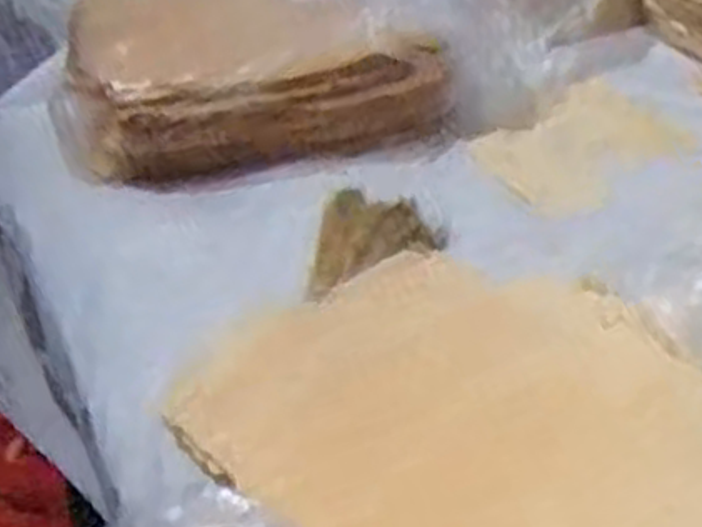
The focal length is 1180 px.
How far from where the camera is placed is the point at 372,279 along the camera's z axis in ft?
3.149

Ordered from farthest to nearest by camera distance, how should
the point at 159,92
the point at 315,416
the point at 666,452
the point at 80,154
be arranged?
the point at 80,154 → the point at 159,92 → the point at 315,416 → the point at 666,452

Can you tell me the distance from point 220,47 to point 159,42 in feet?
0.208

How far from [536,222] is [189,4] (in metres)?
0.451

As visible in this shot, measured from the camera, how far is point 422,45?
1174 mm

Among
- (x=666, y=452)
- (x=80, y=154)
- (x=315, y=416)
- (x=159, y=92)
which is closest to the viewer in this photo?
(x=666, y=452)

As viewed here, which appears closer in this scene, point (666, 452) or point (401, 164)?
point (666, 452)

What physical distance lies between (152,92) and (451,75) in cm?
30.8

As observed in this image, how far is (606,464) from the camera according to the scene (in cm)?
78.9

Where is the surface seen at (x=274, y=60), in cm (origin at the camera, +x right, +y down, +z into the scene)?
(-7.5, -19.7, 113.9)

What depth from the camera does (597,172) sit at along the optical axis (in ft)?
4.167

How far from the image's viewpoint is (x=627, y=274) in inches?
35.34

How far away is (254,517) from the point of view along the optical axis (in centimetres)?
70.5

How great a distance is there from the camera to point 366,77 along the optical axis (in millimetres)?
1176

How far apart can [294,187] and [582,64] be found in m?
0.364

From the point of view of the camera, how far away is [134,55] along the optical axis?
1138mm

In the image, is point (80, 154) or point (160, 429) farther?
point (80, 154)

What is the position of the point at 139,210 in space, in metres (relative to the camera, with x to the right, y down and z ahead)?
(-0.208, -0.052, 1.156)

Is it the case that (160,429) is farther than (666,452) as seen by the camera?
Yes

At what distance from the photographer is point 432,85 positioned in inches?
47.61

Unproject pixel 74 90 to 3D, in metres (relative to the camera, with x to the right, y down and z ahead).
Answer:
(-0.290, -0.181, 1.229)

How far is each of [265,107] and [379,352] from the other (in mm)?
362

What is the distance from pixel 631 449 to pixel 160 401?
351 millimetres
